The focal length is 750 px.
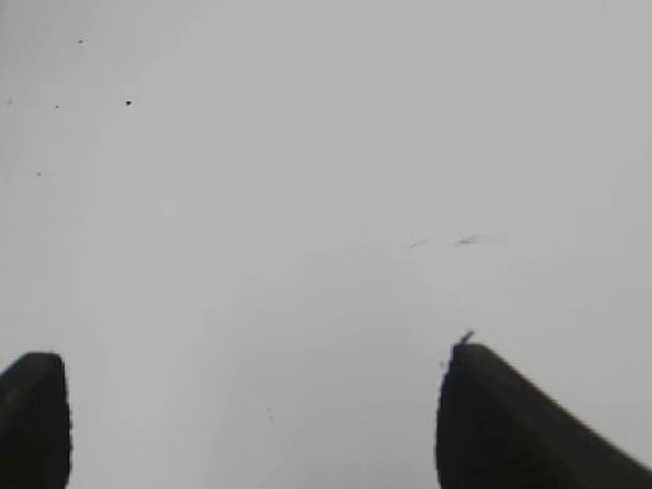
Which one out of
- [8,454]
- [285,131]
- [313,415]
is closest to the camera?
[8,454]

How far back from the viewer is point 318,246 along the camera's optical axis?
0.387 metres

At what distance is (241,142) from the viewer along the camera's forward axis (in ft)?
1.384

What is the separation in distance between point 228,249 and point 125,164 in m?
0.081

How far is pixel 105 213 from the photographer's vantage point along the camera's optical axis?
0.390 meters

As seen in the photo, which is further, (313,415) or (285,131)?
(285,131)

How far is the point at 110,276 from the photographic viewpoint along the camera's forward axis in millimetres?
369

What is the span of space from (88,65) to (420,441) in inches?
11.44

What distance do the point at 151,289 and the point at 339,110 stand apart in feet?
0.509

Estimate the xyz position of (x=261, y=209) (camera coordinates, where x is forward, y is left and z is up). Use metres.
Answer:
(0.398, 0.034, 0.019)

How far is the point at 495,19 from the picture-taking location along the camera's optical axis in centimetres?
49.0

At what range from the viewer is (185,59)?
45.5 centimetres

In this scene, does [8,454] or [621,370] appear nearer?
[8,454]

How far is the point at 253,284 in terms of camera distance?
37.2 centimetres

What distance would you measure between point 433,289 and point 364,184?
7.1cm

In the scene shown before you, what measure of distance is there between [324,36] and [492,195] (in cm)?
14.9

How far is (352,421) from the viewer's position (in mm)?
337

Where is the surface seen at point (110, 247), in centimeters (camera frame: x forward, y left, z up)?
(37.8, 11.0, -0.2)

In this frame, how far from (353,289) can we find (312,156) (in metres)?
0.086

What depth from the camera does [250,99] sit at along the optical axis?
441mm

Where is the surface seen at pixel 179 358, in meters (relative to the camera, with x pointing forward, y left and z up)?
(0.348, 0.068, -0.053)

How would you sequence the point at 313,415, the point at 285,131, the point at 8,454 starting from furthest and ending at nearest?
the point at 285,131 → the point at 313,415 → the point at 8,454
